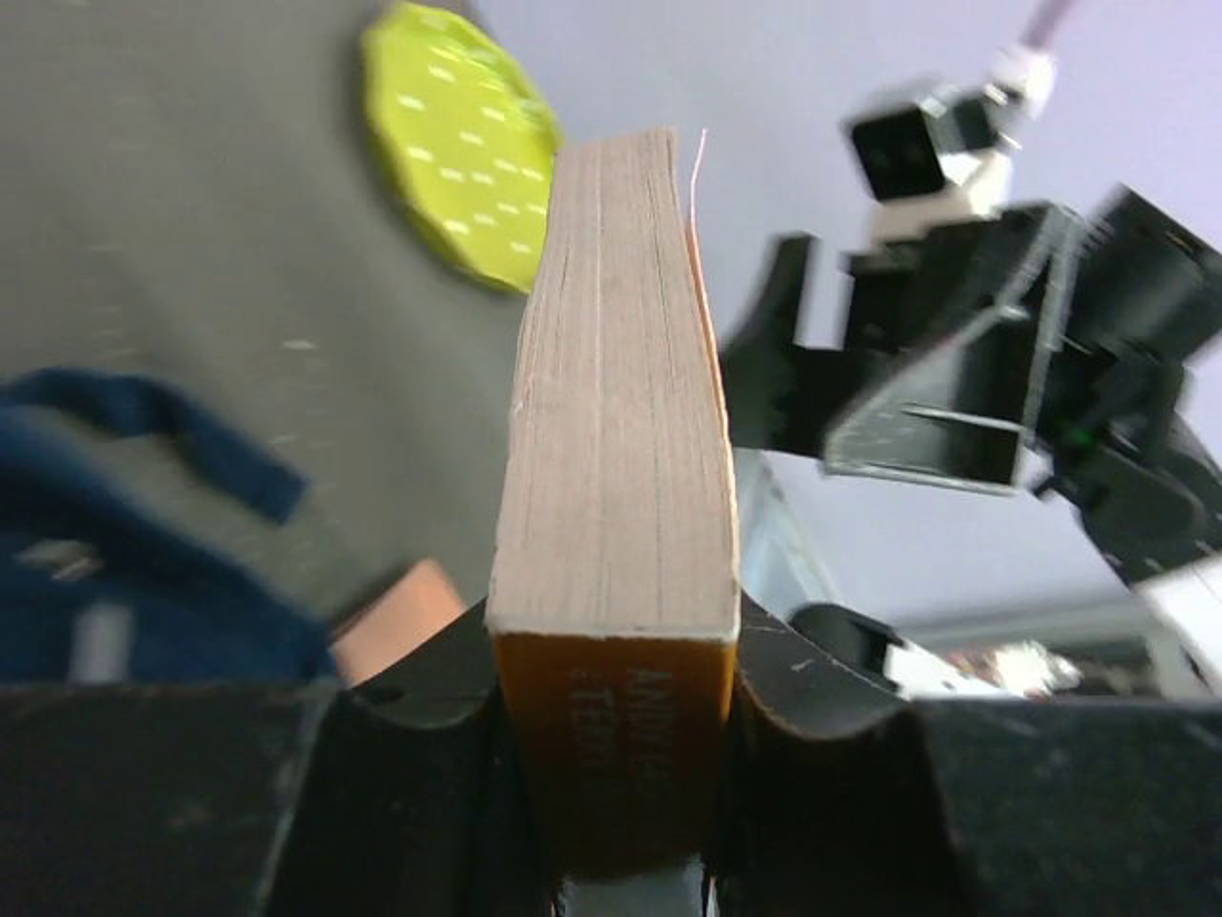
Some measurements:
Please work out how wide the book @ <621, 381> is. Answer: 2.3 centimetres
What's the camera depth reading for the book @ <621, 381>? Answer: 8.7 centimetres
